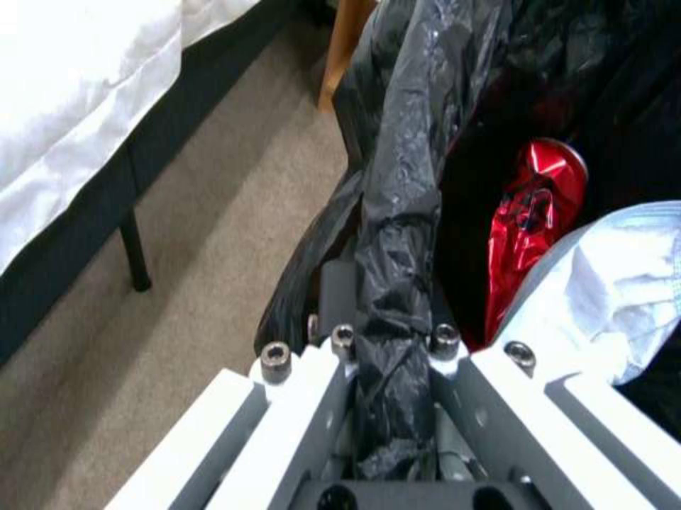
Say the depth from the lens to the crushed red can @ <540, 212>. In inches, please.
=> Depth: 8.5 inches.
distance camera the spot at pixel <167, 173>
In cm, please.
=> I'd say 74.7 centimetres.
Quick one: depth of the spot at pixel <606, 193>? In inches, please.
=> Roughly 8.2 inches.
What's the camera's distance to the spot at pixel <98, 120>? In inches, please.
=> Close to 11.6 inches.
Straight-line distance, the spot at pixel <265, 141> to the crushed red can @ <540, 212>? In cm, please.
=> Around 76.0 centimetres, point to point.
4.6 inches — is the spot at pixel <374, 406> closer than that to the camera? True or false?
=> true
